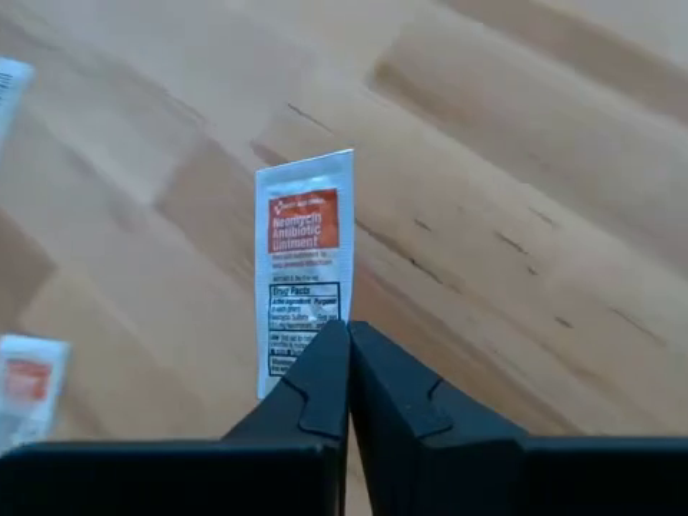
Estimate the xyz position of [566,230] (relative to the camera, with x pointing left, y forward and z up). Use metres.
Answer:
(-0.074, 0.162, 0.009)

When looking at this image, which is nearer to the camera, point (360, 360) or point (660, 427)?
point (360, 360)

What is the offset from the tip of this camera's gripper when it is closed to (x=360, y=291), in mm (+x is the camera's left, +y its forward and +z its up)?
(-4, 59, 7)

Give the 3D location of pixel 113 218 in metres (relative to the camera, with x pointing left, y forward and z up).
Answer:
(0.096, 0.187, 0.016)

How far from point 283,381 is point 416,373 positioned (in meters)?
0.022

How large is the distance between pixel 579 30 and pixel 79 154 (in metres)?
0.203

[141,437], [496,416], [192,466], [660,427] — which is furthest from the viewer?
[141,437]

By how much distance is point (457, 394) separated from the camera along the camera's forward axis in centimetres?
7.1

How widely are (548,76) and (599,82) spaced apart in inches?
0.66

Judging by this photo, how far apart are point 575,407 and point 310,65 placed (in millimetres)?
155

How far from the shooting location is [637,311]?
15.5 centimetres

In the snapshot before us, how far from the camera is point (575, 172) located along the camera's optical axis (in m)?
0.164

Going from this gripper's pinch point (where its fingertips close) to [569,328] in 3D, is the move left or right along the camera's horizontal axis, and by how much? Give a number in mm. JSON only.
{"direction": "right", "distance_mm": 72}

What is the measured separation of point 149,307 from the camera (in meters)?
0.179

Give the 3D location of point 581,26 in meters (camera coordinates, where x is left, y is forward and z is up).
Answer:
(-0.084, 0.172, 0.082)

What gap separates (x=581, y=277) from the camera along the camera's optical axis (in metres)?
0.159

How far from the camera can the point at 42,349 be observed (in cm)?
18.2

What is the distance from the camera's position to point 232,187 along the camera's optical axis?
0.181 meters

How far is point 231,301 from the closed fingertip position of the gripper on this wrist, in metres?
0.078

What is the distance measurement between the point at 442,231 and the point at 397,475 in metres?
0.111

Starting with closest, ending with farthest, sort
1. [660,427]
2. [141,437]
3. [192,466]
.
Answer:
[192,466] < [660,427] < [141,437]

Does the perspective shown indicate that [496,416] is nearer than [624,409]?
Yes

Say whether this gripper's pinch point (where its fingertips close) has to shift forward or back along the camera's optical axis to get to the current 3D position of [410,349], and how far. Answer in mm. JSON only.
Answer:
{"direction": "forward", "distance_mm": 53}

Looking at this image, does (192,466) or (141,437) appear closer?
(192,466)

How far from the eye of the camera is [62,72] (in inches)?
7.95

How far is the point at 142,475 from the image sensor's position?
0.034m

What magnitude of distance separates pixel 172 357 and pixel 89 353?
3.7 cm
